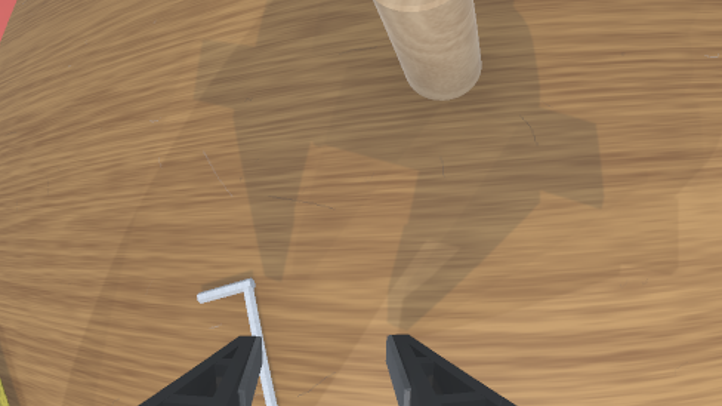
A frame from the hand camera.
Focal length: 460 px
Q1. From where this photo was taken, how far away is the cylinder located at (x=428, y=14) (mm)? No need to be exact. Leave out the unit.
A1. 104

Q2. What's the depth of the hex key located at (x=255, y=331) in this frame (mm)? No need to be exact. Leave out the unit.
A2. 143

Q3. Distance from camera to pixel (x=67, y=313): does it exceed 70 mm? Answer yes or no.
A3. yes

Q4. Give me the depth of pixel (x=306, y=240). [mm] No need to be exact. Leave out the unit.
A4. 150

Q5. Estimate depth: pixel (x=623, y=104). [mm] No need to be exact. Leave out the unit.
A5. 131

